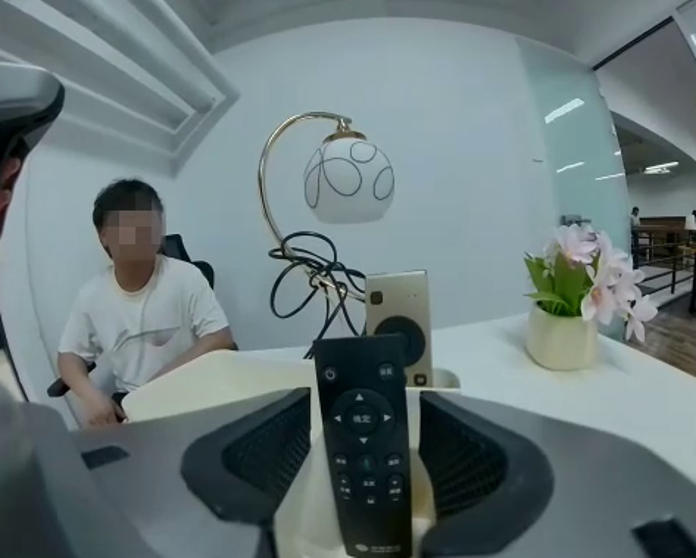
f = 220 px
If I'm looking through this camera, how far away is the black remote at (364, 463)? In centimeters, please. About 9.3 cm.
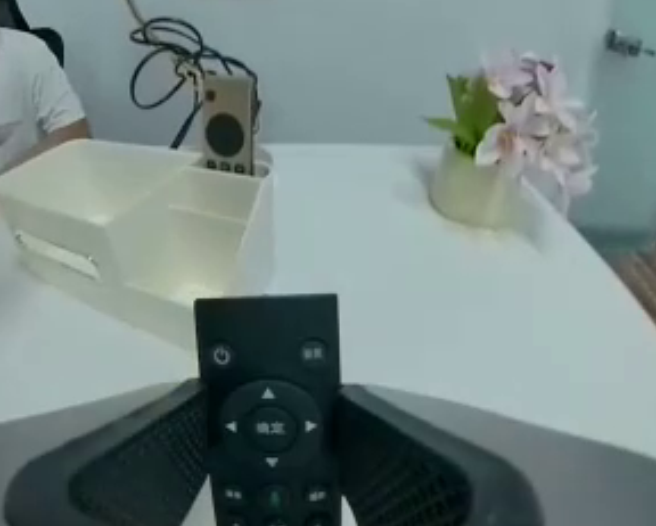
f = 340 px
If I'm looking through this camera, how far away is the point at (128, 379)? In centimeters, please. About 21.5 cm.
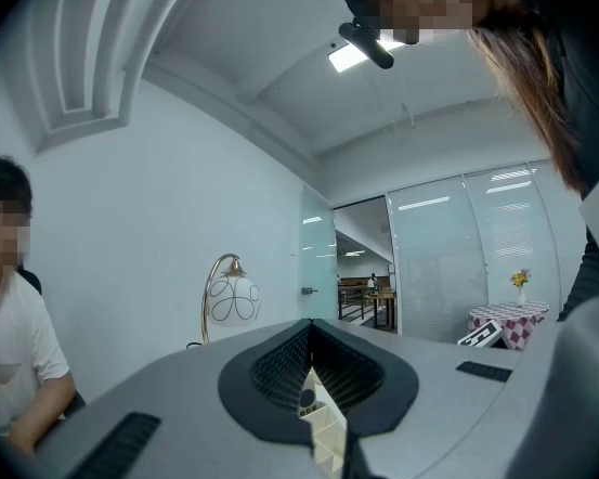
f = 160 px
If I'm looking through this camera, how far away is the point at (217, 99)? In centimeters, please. About 144.3 cm.
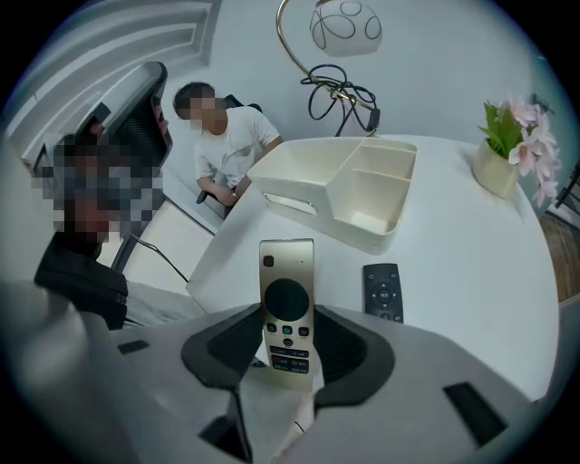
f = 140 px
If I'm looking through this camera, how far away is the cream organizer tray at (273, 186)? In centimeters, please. About 19.6 cm.
